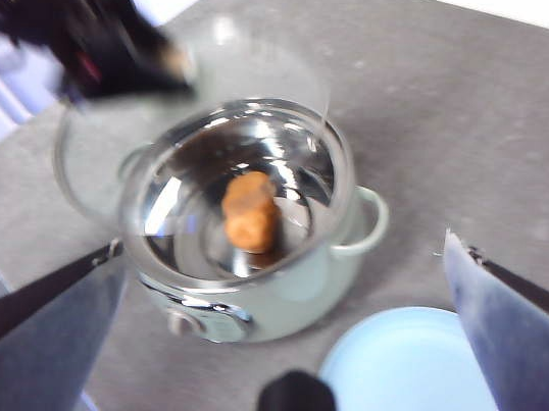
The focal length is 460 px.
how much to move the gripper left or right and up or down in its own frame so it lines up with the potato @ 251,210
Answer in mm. Left 38 mm, down 141 mm.
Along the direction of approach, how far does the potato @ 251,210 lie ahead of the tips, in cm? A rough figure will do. About 31 cm.
